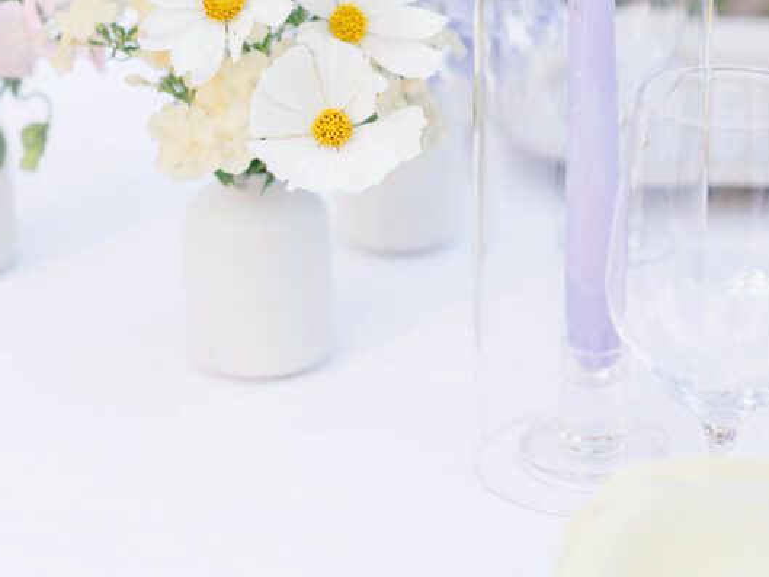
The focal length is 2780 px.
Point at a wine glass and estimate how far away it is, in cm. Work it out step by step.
Location: (727, 239)
Edge pixels: (721, 448), (730, 70)
Size in the image = sqrt((730 - 721)^2 + (448 - 70)^2) = 378 px
Real size ≈ 14.1 cm
Distance from the camera = focal length * real size / size in the image = 2780 * 14.1 / 378 = 103.7 cm
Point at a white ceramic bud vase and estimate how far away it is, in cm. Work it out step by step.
Location: (256, 281)
Edge pixels: (250, 178), (263, 377)
Size in the image = sqrt((263 - 250)^2 + (377 - 178)^2) = 199 px
Real size ≈ 8.6 cm
Distance from the camera = focal length * real size / size in the image = 2780 * 8.6 / 199 = 120.1 cm
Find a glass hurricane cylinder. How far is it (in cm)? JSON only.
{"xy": [574, 29], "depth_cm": 110.0}
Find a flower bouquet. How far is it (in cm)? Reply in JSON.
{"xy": [287, 76], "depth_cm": 109.8}
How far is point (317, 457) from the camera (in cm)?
113.7
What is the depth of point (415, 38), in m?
1.127
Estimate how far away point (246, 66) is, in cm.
112.2
